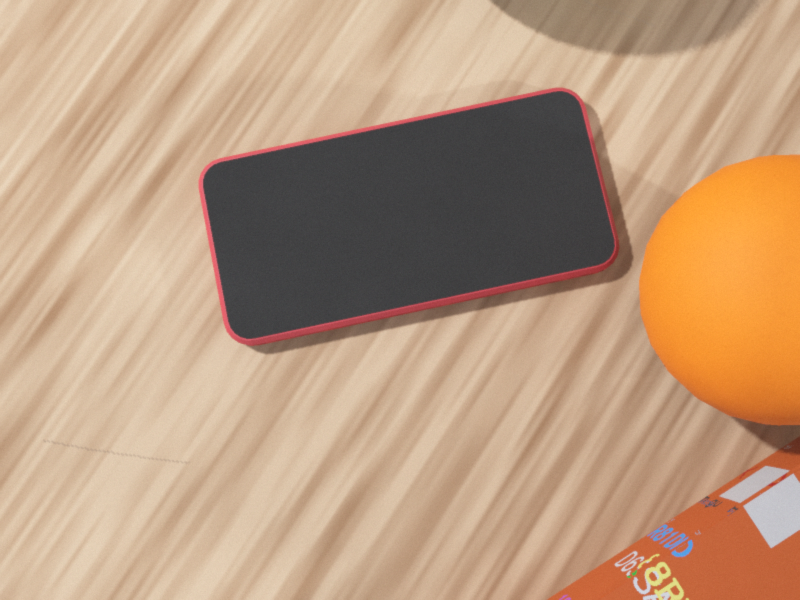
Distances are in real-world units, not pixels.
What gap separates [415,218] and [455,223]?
0.01 m

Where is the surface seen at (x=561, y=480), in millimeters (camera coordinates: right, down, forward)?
(56, 63, 282)

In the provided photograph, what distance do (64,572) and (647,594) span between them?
0.644ft

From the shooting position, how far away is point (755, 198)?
0.22 metres

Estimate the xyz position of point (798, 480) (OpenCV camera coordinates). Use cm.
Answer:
(12.6, 5.7, 25.6)

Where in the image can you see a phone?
(406,216)

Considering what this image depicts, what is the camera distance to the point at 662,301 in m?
0.24

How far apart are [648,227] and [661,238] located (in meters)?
0.05

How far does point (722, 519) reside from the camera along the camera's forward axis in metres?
0.26

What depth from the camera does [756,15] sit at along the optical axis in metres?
0.30

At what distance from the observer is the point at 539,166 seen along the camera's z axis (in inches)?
11.32

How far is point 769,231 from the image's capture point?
0.22 m

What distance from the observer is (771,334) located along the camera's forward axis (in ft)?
0.71

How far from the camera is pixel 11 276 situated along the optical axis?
29.4 cm

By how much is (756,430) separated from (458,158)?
0.14 m
